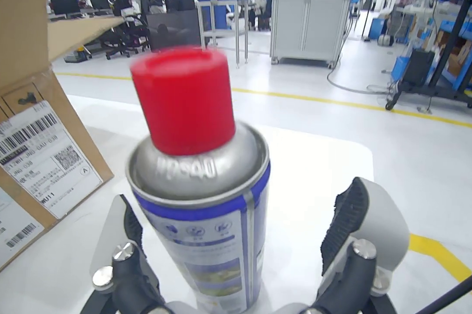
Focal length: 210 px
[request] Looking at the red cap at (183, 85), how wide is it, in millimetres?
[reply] 30 mm
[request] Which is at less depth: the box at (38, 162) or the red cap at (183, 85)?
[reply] The red cap
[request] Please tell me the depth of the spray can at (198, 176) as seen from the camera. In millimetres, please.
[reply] 74 mm
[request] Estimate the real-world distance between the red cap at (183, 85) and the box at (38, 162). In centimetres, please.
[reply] 27.4 cm
